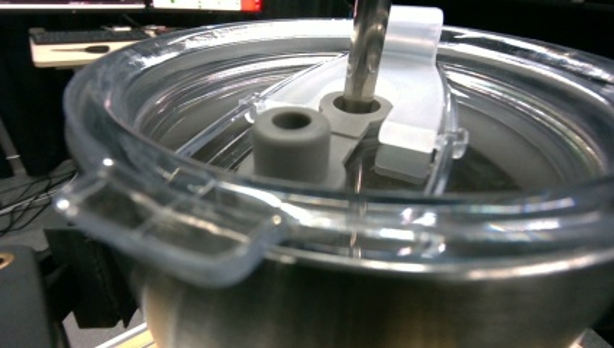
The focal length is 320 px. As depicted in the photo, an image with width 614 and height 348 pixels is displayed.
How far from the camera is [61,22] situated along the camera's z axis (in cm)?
140.0

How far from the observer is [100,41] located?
1.260 metres

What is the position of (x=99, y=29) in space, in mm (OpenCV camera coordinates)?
(-938, -651, 1405)

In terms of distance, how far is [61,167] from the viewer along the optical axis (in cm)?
174.9

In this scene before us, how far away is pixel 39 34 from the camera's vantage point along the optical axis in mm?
1263

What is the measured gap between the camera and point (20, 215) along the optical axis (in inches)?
56.76

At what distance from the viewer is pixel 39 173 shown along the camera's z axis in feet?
5.483

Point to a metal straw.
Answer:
(367, 50)

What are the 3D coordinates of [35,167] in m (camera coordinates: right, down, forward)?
(-1.433, -0.036, 1.643)

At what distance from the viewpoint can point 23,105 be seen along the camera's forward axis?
1.499 meters

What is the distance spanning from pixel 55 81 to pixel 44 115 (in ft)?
0.601

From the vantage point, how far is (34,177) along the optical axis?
165.3cm

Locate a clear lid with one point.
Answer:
[217,218]
